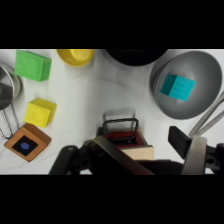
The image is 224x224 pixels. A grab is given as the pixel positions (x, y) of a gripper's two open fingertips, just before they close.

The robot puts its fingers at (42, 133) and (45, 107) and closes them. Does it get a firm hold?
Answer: No

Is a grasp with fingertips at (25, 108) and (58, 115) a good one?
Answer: Yes

